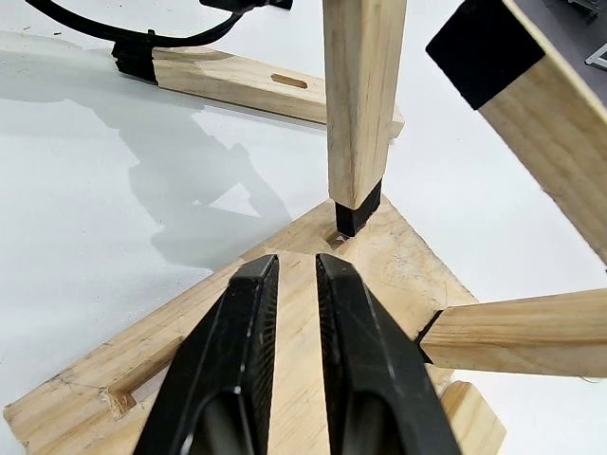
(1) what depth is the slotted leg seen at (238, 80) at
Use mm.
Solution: about 230 mm
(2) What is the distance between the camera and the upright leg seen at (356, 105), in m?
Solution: about 0.112 m
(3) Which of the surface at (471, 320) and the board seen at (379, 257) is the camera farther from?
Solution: the board seen at (379, 257)
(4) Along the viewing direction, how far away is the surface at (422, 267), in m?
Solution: about 0.204 m
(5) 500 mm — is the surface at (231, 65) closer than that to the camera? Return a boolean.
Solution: true
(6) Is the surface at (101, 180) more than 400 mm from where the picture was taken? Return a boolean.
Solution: false
